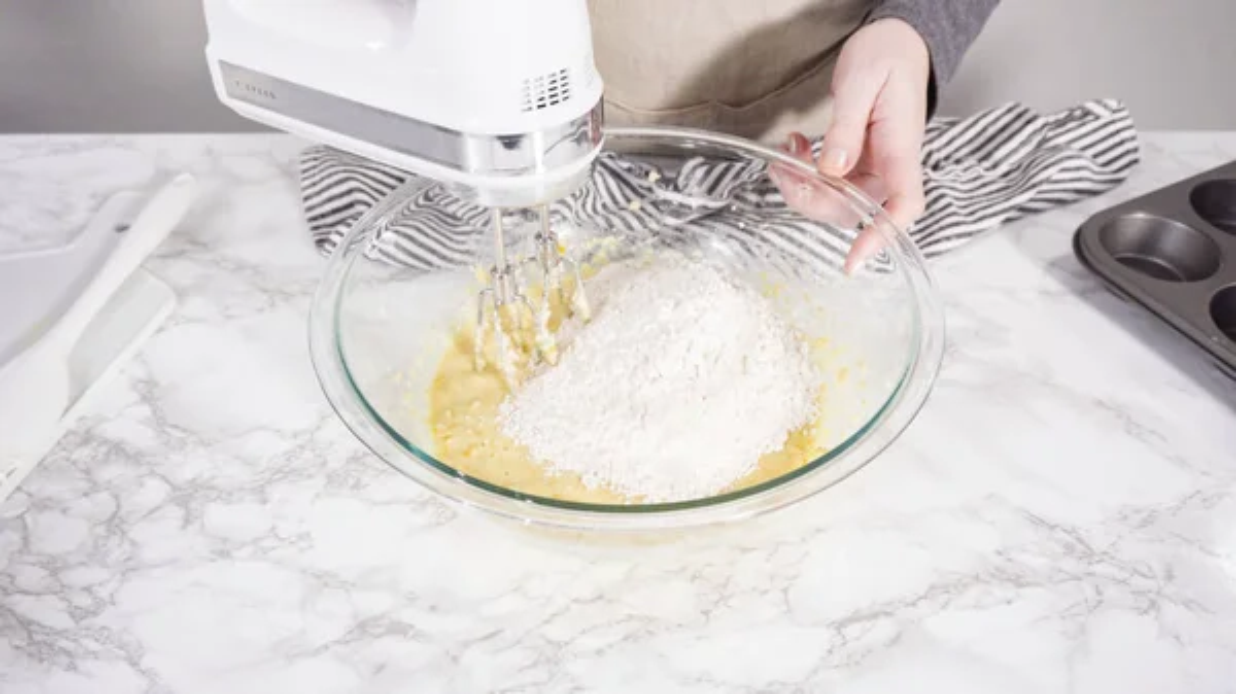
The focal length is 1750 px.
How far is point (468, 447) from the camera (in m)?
0.789
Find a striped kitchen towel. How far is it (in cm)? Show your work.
Location: (746, 198)
Edges: (307, 217), (1136, 161)
Apparent span = √((1136 − 307)² + (217 − 161)²) = 831 px
Real span ≈ 44.7 cm
Depth = focal length × real span / apparent span = 1750 × 44.7 / 831 = 94.1 cm
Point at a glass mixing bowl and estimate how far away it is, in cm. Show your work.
Location: (637, 215)
Edges: (310, 326), (934, 289)
Apparent span = √((934 − 310)² + (326 − 289)²) = 625 px
Real span ≈ 30.3 cm
Depth = focal length × real span / apparent span = 1750 × 30.3 / 625 = 84.8 cm
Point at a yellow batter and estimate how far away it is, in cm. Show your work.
Location: (511, 460)
Edges: (429, 414), (816, 456)
Apparent span = √((816 − 429)² + (456 − 414)²) = 389 px
Real span ≈ 17.7 cm
Depth = focal length × real span / apparent span = 1750 × 17.7 / 389 = 79.6 cm
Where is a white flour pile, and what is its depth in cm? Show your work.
Location: (666, 386)
Edges: (505, 431), (806, 349)
Apparent span = √((806 − 505)² + (431 − 349)²) = 312 px
Real span ≈ 14.1 cm
Depth = focal length × real span / apparent span = 1750 × 14.1 / 312 = 79.1 cm
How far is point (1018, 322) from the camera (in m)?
0.890
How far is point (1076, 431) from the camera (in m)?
0.827
